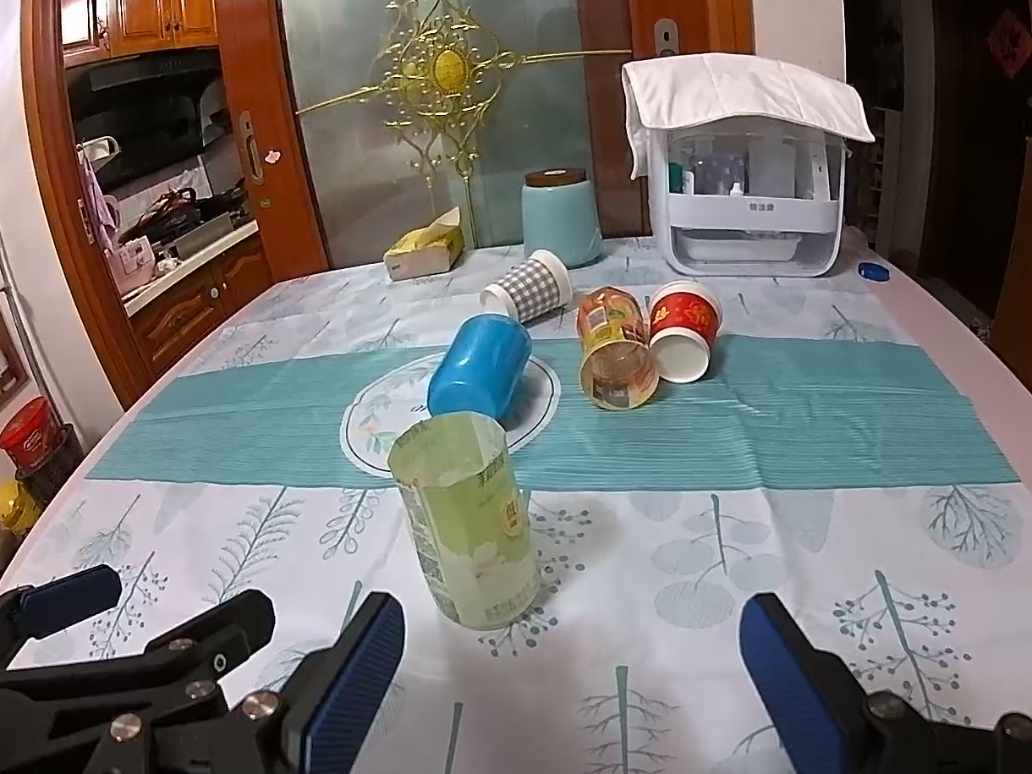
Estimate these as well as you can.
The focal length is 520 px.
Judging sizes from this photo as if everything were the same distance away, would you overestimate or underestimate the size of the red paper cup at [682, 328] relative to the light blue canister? overestimate
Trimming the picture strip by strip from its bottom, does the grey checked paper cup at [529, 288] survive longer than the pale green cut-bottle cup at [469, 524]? yes
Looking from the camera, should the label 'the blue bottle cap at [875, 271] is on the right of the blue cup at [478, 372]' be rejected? no
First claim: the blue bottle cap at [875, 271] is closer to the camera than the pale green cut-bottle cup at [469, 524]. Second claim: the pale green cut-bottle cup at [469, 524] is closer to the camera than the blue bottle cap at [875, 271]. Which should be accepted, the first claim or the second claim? the second claim
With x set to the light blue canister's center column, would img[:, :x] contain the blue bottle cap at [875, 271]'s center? no
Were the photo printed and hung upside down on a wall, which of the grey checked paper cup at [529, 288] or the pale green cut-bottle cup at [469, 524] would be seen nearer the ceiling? the pale green cut-bottle cup
